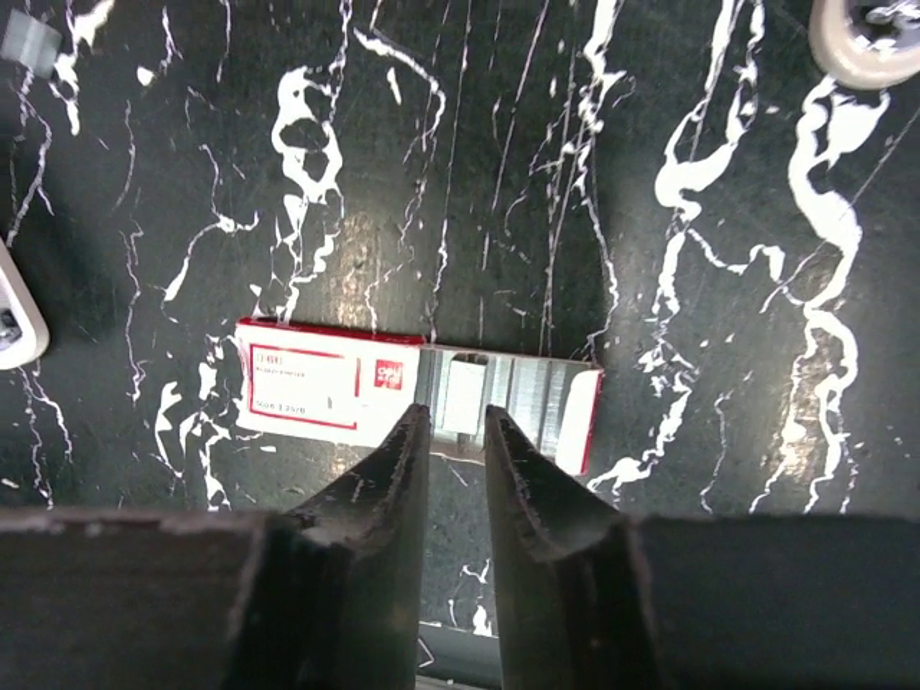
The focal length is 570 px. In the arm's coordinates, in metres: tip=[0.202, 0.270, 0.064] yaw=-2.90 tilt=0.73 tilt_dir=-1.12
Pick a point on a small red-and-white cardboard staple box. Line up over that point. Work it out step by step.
Small red-and-white cardboard staple box: at (309, 390)
Going straight down, the gripper lands at: (485, 387)
Offset right in the picture: about -0.062 m
Offset up in the picture: about -0.002 m
Picture right, in the arm's axes = (cos(yaw), sin(yaw)) = (cos(-2.90), sin(-2.90)) = (-0.971, -0.239)
Picture up, in the arm's axes = (-sin(yaw), cos(yaw)) = (0.239, -0.971)
Move = offset right * picture right + offset up * picture up = -0.062 * (-0.971, -0.239) + (-0.002) * (0.239, -0.971) = (0.060, 0.017) m
New position = tip + move = (0.202, 0.270) + (0.060, 0.017) = (0.262, 0.287) m
Length of the move = sqrt(0.060^2 + 0.017^2) = 0.062 m
Lined up already (within 0.02 m)? 0.062 >= 0.02, so no
